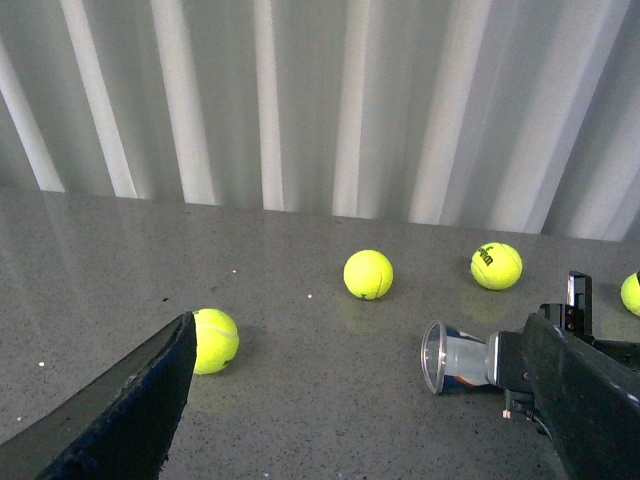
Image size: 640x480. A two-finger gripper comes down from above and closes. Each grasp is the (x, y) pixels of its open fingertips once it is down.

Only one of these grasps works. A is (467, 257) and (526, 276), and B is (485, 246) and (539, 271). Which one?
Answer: A

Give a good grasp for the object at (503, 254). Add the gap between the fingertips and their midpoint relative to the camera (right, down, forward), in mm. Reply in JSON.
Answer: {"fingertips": [[464, 258], [528, 277]], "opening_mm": 89, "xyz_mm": [257, 32, 582]}

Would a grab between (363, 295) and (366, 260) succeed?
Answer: Yes

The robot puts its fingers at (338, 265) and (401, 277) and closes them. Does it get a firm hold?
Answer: Yes

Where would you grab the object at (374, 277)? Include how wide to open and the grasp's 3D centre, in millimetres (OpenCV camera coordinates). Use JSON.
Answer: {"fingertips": [[336, 278], [399, 276]], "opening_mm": 89, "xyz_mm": [67, 43, 545]}

